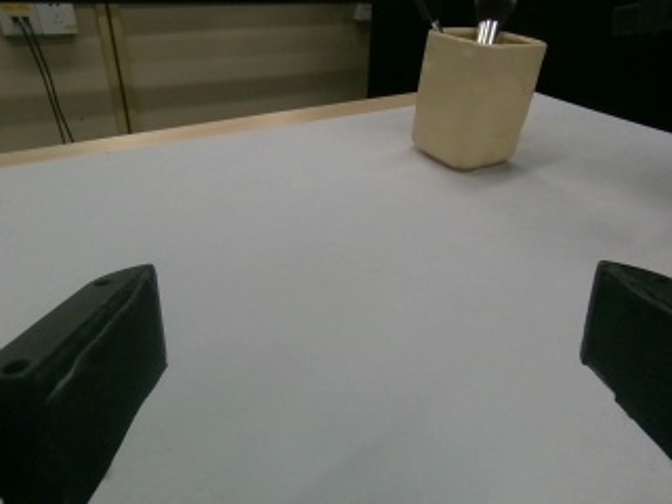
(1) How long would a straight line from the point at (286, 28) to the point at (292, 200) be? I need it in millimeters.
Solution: About 1451 mm.
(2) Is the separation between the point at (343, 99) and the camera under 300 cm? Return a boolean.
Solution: True
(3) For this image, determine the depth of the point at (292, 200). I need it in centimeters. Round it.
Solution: Around 35 cm.
